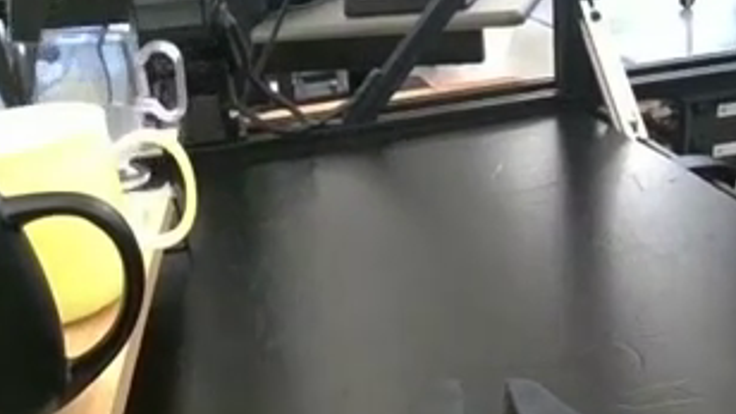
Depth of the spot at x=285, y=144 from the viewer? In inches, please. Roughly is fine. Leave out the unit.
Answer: 30
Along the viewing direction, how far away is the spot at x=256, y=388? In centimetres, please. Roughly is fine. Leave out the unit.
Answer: 40
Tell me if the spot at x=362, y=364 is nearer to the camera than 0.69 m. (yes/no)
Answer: Yes.
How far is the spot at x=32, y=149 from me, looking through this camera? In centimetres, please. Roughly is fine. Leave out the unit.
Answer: 35
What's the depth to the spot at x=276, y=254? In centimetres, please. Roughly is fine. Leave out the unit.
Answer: 55
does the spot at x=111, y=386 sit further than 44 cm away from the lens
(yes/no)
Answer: No.
